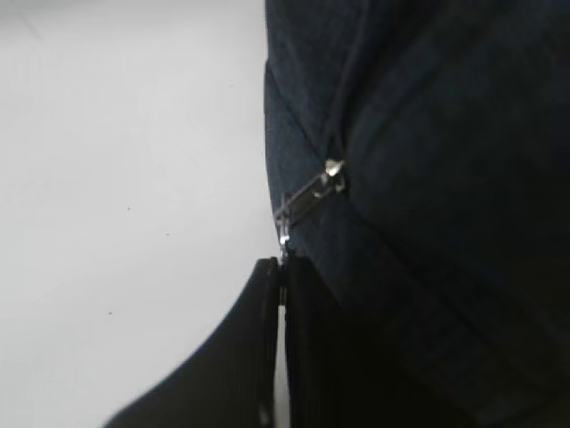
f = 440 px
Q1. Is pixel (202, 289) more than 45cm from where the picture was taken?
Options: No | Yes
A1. No

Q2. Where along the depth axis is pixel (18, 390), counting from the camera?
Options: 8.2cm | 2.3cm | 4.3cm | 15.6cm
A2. 15.6cm

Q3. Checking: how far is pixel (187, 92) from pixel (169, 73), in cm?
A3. 2.0cm

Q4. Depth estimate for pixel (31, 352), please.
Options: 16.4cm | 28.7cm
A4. 16.4cm

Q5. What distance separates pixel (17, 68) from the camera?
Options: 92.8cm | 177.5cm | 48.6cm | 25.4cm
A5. 25.4cm

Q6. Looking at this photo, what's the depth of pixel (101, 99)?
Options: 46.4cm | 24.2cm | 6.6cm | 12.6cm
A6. 24.2cm

